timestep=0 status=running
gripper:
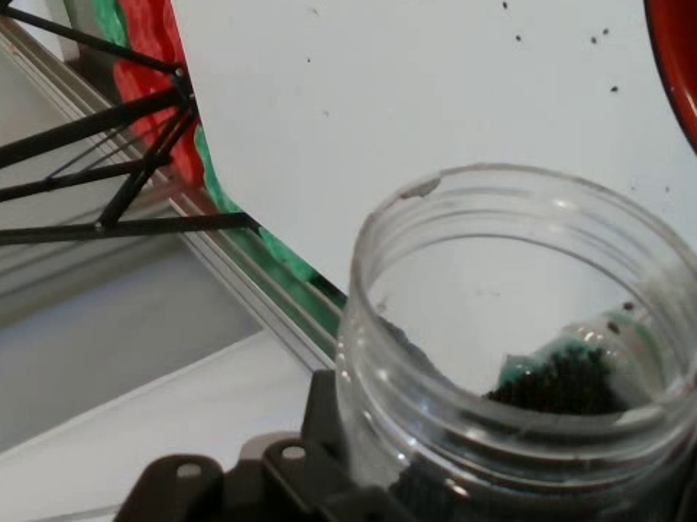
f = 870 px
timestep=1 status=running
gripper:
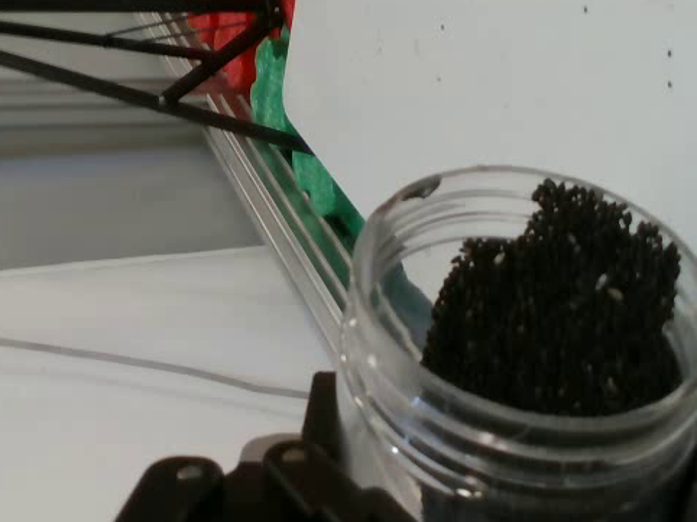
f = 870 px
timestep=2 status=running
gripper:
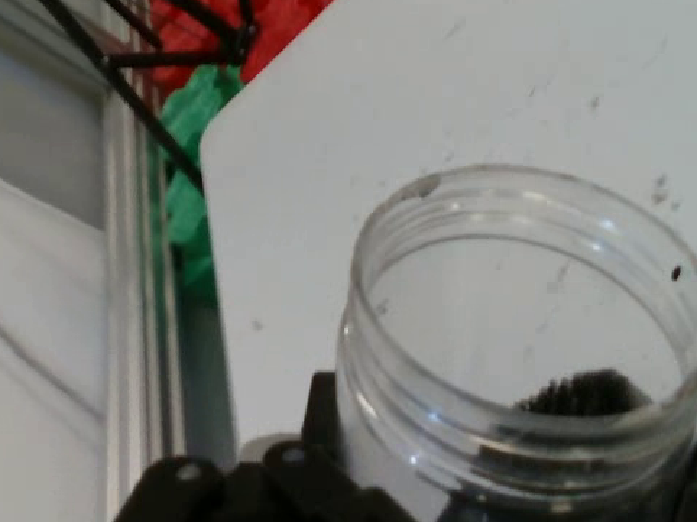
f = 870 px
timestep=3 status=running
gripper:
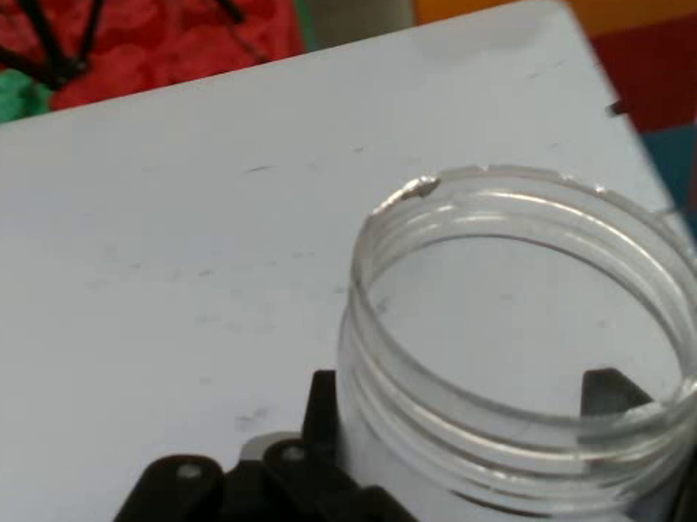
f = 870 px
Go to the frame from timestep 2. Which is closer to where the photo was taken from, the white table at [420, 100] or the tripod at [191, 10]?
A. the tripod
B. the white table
B
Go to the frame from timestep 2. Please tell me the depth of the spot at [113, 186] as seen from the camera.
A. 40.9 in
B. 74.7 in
A
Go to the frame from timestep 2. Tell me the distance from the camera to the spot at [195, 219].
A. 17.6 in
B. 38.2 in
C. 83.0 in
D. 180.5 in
B
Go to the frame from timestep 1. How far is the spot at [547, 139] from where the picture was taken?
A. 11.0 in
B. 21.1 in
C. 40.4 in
B
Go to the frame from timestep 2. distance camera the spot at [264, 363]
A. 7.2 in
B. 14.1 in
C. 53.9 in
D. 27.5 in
D
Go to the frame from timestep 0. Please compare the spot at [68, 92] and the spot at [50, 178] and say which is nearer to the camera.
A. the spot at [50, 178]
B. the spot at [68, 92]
A
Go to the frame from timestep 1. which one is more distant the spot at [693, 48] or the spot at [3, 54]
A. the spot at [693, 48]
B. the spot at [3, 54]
B
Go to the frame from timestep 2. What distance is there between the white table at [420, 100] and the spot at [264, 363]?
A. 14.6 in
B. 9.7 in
B
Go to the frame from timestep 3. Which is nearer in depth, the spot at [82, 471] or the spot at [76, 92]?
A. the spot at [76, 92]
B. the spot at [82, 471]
B
